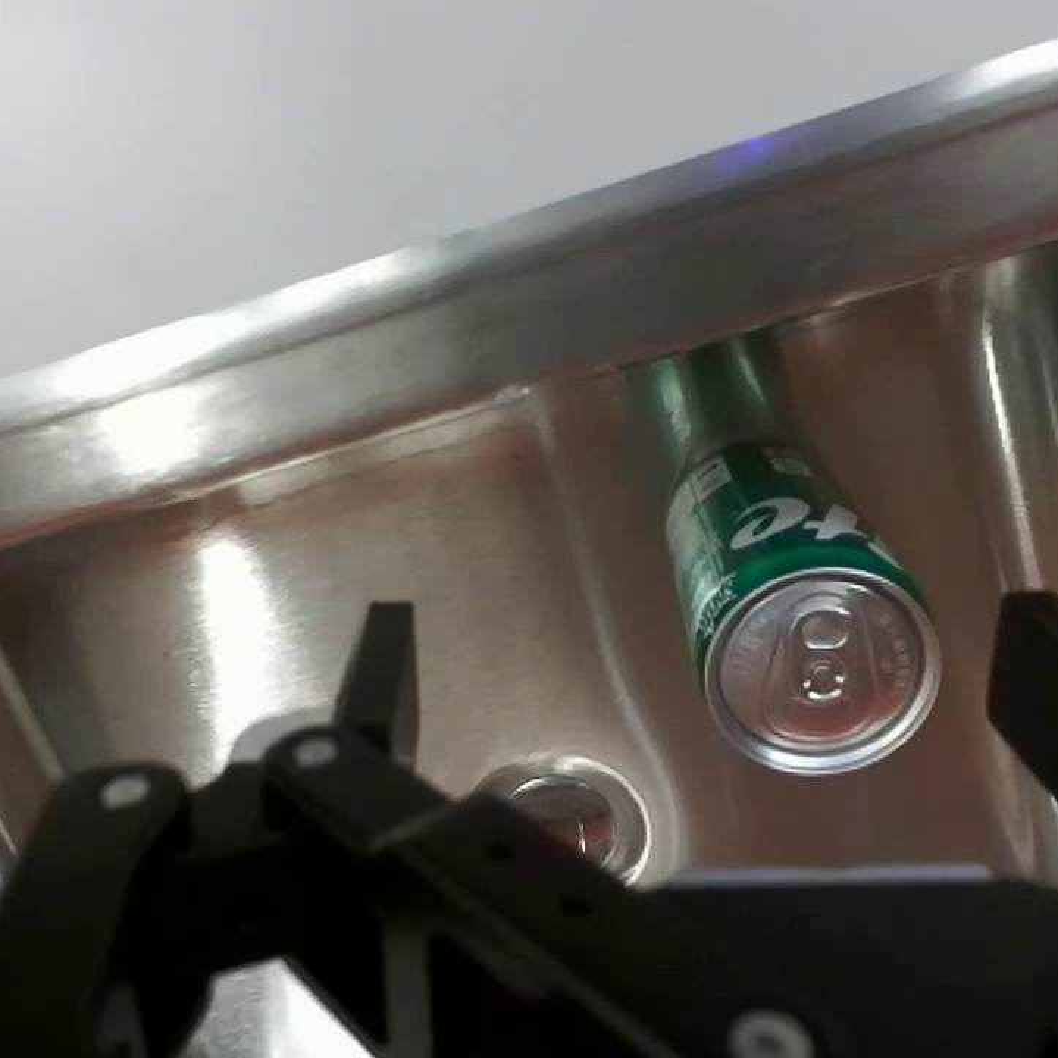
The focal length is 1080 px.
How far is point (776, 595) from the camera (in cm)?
26.2
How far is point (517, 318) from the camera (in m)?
0.197
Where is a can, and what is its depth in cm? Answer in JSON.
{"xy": [803, 600], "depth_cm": 26.2}
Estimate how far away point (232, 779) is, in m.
0.121
